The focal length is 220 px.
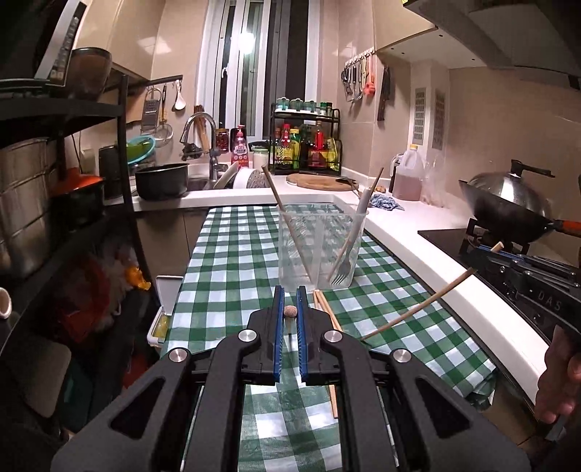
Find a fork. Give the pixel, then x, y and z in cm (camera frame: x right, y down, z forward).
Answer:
(345, 263), at (9.9, 4.9, 39.4)

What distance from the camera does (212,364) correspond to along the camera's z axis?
6.1cm

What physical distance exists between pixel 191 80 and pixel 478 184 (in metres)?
1.47

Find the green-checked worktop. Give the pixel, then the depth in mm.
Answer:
(232, 261), 481 mm

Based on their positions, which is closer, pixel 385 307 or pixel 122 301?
pixel 385 307

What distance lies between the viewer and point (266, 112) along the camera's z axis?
1267 mm

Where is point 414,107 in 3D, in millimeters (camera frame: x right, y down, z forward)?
(606, -630, 836)

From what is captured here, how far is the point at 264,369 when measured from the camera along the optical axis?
0.07m

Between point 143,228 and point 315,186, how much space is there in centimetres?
73.5

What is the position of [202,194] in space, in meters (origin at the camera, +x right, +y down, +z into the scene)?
(-0.340, -0.158, 0.799)

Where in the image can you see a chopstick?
(290, 311)

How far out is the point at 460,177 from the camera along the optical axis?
79.0 centimetres

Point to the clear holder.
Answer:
(321, 247)

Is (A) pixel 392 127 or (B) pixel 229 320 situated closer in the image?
(B) pixel 229 320

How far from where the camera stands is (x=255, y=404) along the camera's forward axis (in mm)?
201

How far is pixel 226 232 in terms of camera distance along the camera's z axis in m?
0.62

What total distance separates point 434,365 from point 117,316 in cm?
96.6

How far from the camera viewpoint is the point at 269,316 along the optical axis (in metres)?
0.09

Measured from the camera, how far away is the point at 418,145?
0.88 metres

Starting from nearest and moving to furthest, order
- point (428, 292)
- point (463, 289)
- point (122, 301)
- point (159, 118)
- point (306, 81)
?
1. point (463, 289)
2. point (428, 292)
3. point (122, 301)
4. point (159, 118)
5. point (306, 81)

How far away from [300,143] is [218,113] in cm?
59.4
